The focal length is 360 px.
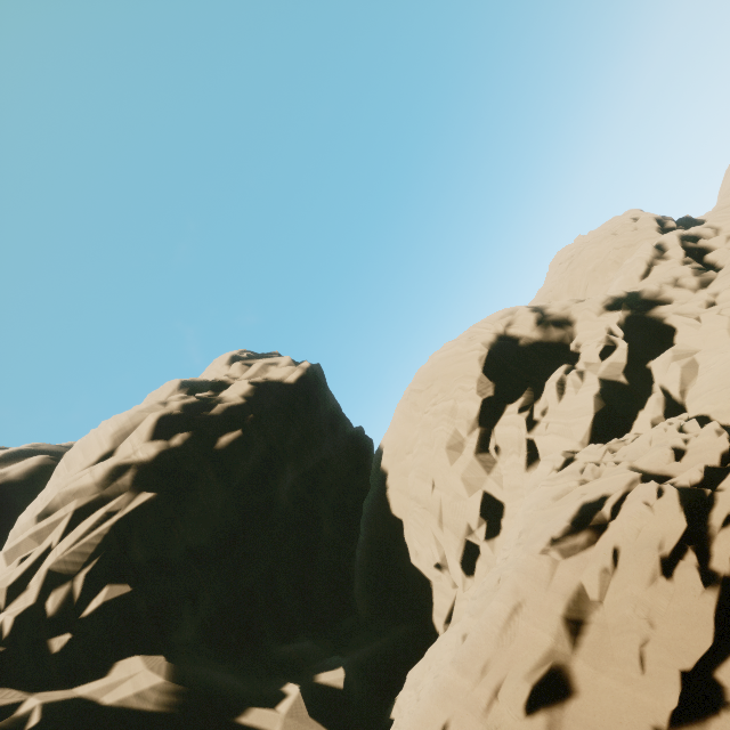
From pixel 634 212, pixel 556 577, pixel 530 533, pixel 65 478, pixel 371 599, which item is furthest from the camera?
pixel 634 212

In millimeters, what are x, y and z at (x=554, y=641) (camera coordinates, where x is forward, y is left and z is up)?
(8023, -4175, -6080)

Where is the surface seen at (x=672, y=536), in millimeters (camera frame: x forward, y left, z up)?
(7766, -6540, -3652)

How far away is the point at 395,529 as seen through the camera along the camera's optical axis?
68.0ft

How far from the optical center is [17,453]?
118 ft

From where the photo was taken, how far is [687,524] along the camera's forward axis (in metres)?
7.87

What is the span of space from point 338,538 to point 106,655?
13.8 meters

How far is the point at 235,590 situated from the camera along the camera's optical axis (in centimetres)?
1994

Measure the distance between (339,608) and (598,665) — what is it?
16650 millimetres

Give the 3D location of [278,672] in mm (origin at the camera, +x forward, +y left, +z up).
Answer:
(15141, 3572, -12751)

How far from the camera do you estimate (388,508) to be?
69.6 feet

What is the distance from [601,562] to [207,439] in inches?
977

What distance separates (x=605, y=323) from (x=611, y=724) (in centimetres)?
1949

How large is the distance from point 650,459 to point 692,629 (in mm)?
5127

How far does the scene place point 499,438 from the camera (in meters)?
16.8

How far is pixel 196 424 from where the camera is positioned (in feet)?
91.1

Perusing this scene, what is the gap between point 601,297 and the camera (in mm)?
23094

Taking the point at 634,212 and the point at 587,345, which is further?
the point at 634,212

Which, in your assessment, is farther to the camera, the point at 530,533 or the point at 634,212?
the point at 634,212

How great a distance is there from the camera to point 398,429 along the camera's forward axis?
24.0 m

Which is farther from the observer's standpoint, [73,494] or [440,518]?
[73,494]

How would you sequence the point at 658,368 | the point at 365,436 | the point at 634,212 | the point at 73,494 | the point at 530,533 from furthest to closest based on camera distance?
the point at 634,212
the point at 365,436
the point at 73,494
the point at 658,368
the point at 530,533

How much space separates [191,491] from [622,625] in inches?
859
